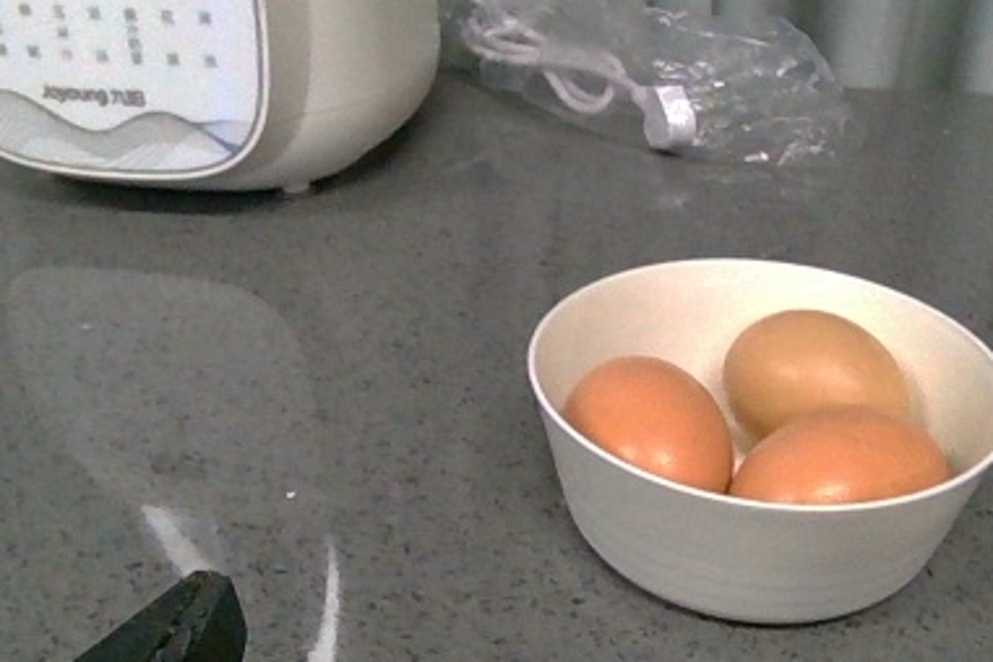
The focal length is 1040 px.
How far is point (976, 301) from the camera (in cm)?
40.1
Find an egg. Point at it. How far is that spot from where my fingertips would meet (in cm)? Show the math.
Where the fingertips would meet: pixel (641, 606), depth ≈ 10.0 cm
Egg: pixel (642, 410), depth ≈ 25.1 cm
Ahead = object depth - fingertip depth = 25.1 - 10.0 = 15.1 cm
Right of the fingertips ≈ 1.2 cm
Down from the fingertips ≈ -1.4 cm
Straight-line distance = √(ahead² + right² + down²) = √(15.1² + 1.2² + (-1.4)²) = 15.2 cm
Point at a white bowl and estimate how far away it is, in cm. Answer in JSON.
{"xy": [728, 556], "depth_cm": 22.4}
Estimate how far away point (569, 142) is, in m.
0.55
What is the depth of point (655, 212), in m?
0.47
